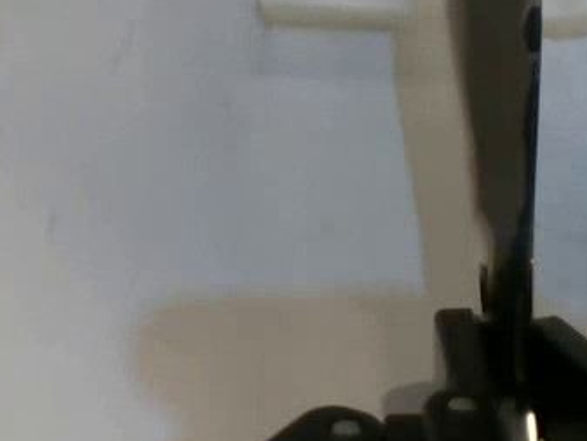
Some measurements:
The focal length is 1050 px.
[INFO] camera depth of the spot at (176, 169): 25cm
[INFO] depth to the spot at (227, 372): 25cm
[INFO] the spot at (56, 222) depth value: 25cm
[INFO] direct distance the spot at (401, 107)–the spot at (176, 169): 5cm
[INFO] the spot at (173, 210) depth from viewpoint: 25cm
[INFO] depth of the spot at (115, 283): 25cm
